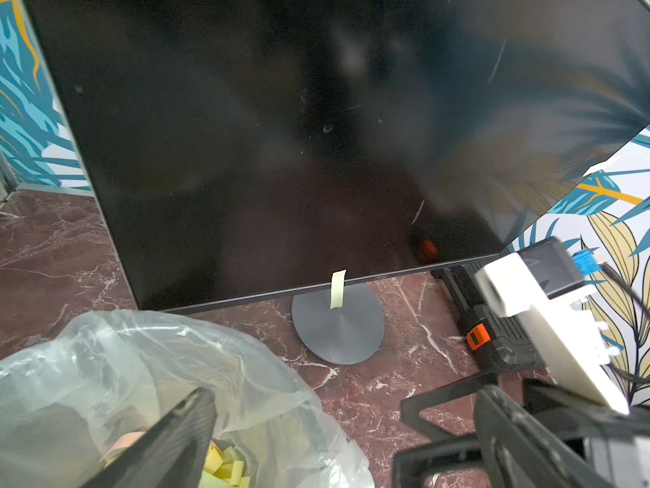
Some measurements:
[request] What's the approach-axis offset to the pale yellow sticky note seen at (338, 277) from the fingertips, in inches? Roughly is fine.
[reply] 10 inches
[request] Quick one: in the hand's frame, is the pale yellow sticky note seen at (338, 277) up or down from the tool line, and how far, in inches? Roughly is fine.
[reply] down by 5 inches
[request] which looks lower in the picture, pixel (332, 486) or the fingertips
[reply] pixel (332, 486)
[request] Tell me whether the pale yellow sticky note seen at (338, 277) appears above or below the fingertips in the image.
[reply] above
